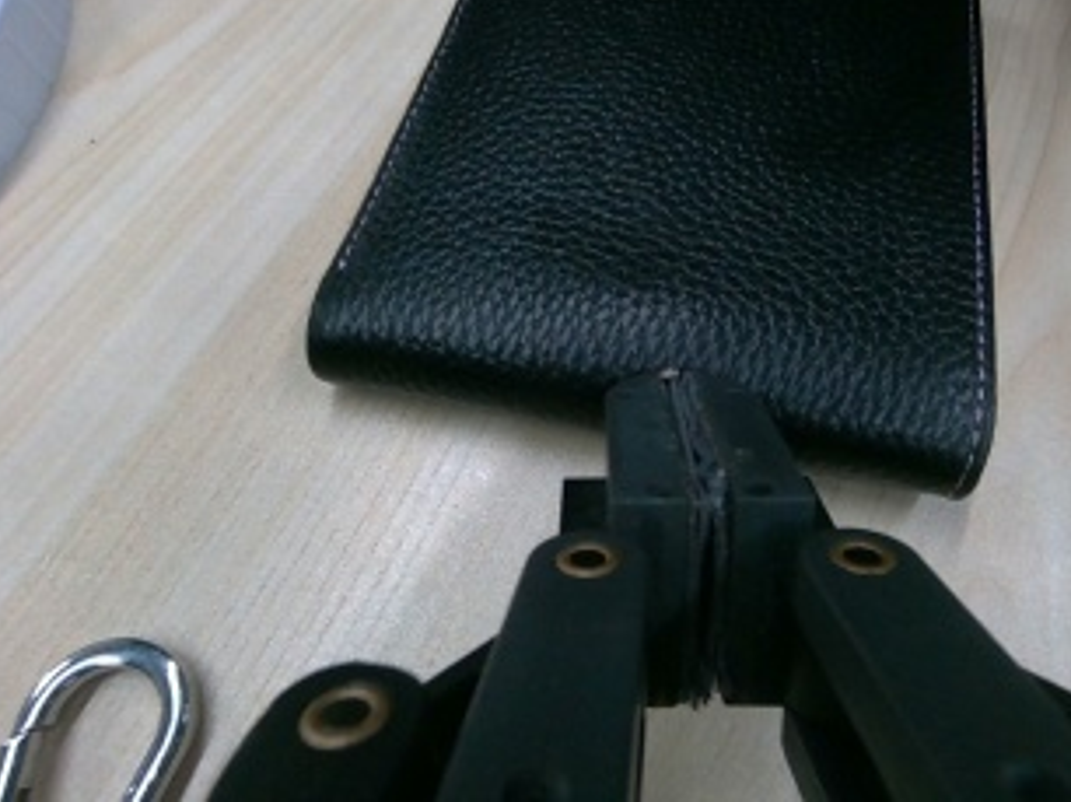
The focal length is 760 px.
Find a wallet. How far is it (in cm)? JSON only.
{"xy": [680, 187], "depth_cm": 12.1}
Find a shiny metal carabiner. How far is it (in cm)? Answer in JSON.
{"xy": [117, 653], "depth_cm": 10.3}
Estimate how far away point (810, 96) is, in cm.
12.9
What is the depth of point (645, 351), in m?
0.109
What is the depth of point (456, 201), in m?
0.122
